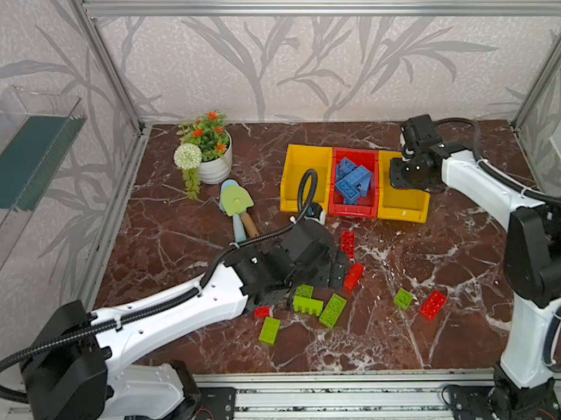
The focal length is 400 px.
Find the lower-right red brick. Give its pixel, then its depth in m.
(433, 305), 0.860 m
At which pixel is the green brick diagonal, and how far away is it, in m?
(333, 311), 0.850 m
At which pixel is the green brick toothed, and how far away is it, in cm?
(309, 306), 85.5 cm
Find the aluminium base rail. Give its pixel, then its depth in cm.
(283, 404), 76.7 cm
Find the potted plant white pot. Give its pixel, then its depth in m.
(204, 154), 0.984 m
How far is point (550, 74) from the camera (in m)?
1.090
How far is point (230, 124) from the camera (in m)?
1.242
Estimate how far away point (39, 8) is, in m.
0.842
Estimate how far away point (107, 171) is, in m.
1.127
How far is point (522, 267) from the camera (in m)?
0.534
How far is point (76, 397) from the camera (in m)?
0.393
